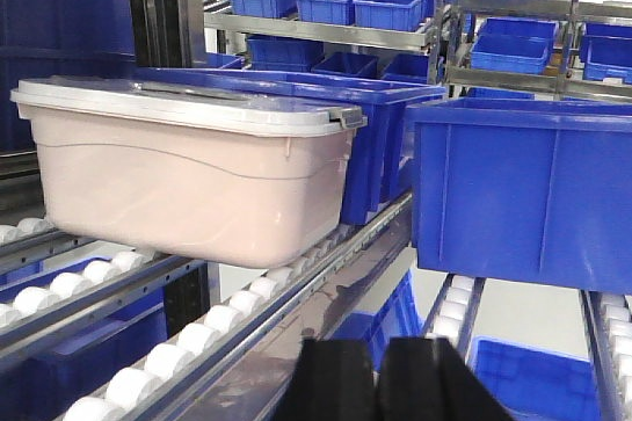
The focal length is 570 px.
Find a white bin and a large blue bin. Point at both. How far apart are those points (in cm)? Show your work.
White bin: pixel (187, 171), depth ≈ 50.6 cm
Large blue bin: pixel (574, 194), depth ≈ 54.3 cm
Offset in the image plane ≈ 35.3 cm
Depth offset = 54.3 − 50.6 = 3.7 cm
Total distance = √(offset in the image plane² + depth offset²) = √(35.3² + 3.7²) = 35.5 cm
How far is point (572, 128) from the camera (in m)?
0.512
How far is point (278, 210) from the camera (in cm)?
50.5
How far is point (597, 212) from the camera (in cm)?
54.0
